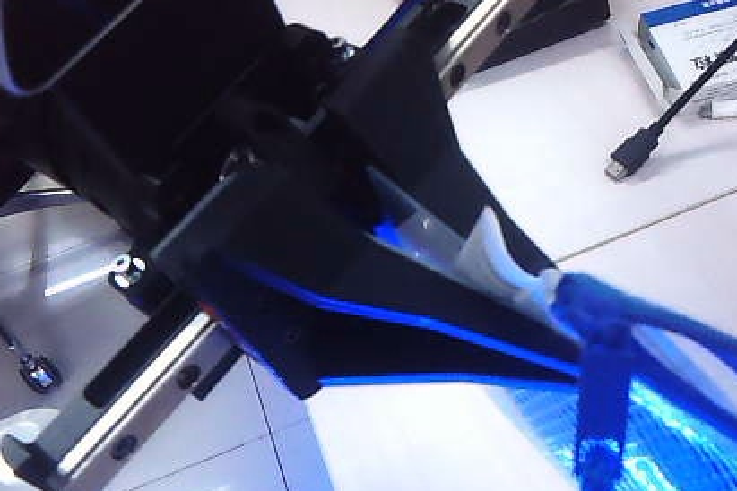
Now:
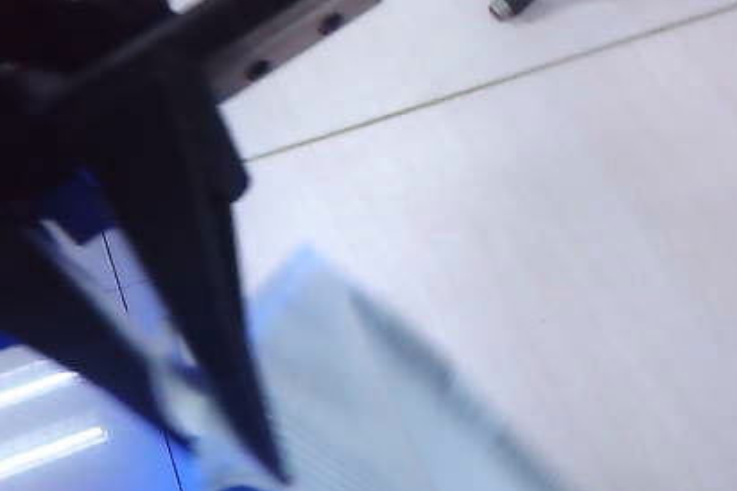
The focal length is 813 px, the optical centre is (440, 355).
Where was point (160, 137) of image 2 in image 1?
moved
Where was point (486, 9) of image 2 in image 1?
[603, 173]
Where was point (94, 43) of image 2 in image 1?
moved
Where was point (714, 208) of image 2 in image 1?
out of view
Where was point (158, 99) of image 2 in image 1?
moved
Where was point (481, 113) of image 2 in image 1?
[604, 266]
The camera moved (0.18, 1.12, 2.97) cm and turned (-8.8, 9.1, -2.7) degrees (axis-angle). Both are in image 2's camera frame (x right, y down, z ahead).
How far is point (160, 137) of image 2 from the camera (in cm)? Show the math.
Same point in image 1: it moved, so can't triangulate
Depth ≈ 15.6 cm
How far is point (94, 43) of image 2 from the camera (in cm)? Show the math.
Same point in image 1: it moved, so can't triangulate
Depth ≈ 16.4 cm
